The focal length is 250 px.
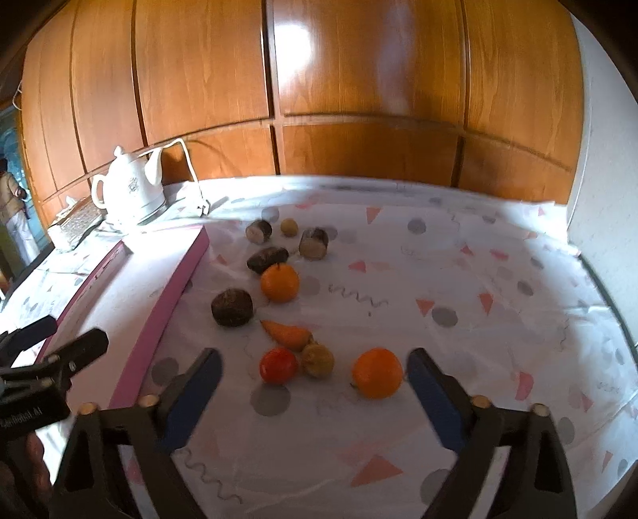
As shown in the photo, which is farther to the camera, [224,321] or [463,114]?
[463,114]

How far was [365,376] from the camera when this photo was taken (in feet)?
0.524

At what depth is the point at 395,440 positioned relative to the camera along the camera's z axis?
140 mm

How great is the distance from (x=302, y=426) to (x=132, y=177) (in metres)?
0.546

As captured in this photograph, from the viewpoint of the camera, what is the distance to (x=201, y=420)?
0.152 metres

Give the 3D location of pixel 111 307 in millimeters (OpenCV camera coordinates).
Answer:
(-271, 40, 245)

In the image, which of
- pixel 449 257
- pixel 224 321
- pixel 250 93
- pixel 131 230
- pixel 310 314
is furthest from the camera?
pixel 131 230

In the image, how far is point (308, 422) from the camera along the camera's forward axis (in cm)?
15.7

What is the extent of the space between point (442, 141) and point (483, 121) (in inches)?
4.45

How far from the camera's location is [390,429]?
147 millimetres

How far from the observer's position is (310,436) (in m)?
0.147

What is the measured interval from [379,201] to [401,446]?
39.5 cm

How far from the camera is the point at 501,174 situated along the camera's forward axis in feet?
1.289

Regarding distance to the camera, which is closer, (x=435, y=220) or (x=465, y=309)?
(x=465, y=309)

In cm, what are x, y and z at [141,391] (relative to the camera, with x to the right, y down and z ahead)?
(-15.7, 10.3, 16.5)

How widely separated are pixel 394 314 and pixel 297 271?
0.412ft

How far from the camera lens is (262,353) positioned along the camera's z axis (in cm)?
20.7
